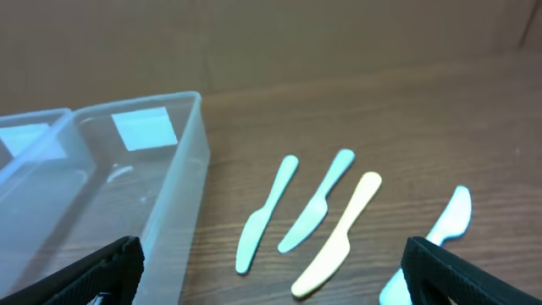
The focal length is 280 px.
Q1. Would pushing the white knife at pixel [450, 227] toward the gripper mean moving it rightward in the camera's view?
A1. no

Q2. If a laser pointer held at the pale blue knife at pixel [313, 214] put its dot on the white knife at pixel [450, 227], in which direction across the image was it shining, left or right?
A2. right

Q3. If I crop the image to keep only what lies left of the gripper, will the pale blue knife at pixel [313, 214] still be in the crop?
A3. no

